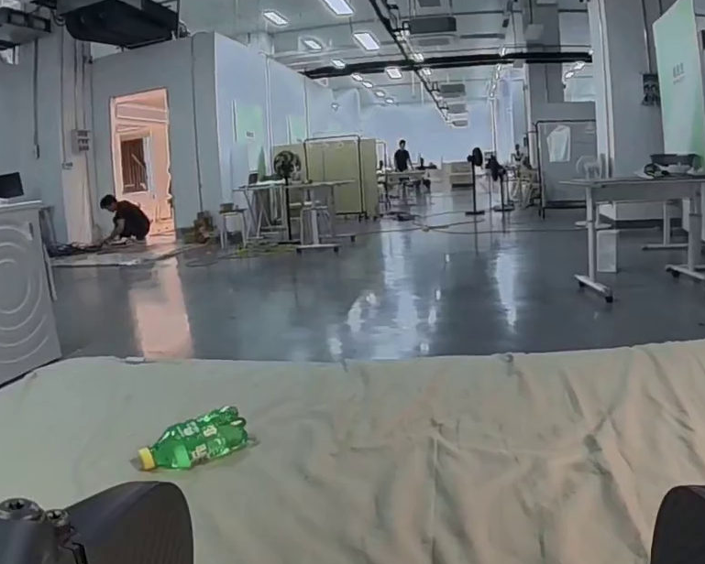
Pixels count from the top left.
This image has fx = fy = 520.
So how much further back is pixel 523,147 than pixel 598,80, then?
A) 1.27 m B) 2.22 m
A
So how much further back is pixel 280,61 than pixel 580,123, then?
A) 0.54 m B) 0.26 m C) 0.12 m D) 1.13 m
D
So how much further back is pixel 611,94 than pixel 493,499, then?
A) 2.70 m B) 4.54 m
B
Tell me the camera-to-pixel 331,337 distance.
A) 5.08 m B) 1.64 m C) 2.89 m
C
